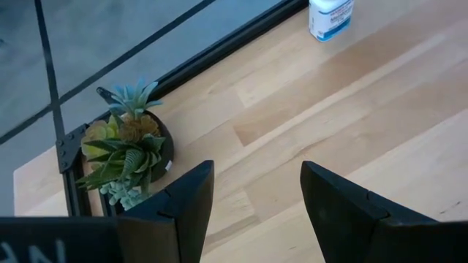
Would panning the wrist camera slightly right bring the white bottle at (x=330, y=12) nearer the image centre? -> yes
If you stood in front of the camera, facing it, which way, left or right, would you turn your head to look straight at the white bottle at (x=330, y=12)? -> left
